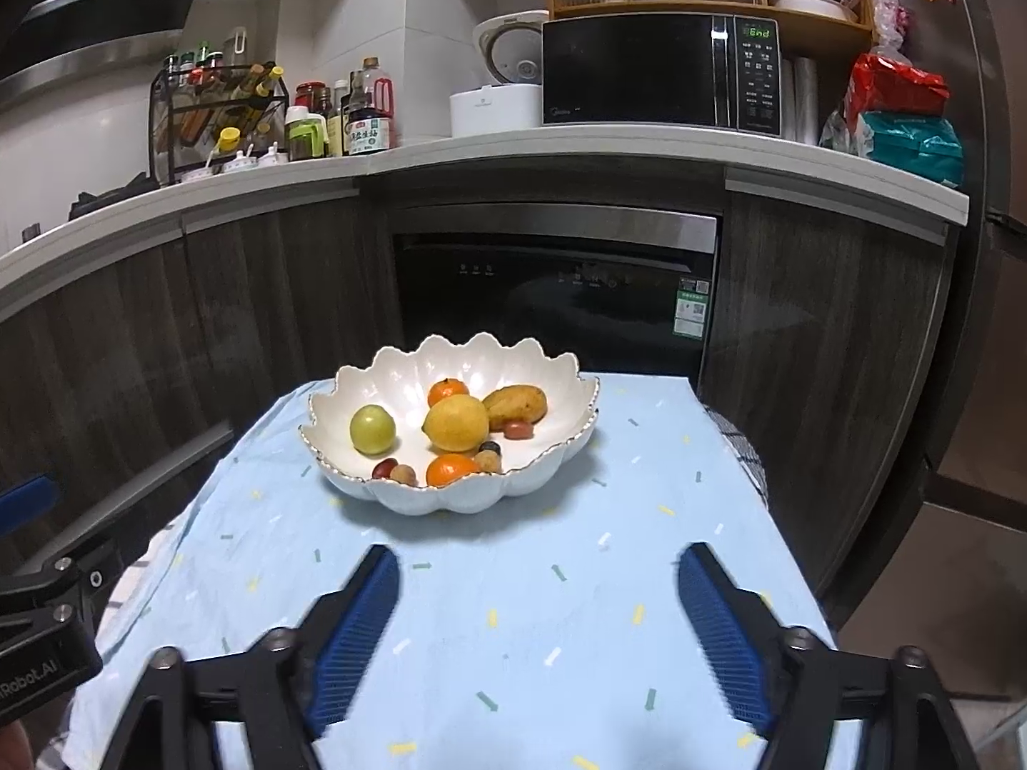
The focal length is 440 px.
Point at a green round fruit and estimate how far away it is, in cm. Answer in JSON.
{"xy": [371, 429], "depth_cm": 40.1}
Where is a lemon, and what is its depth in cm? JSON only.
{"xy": [453, 426], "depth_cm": 39.9}
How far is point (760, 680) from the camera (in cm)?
6.4
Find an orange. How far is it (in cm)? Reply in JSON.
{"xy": [446, 468], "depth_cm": 34.8}
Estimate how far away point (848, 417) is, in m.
0.52
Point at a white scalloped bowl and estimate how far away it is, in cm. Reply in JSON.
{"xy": [398, 381], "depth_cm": 49.3}
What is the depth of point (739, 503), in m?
0.35
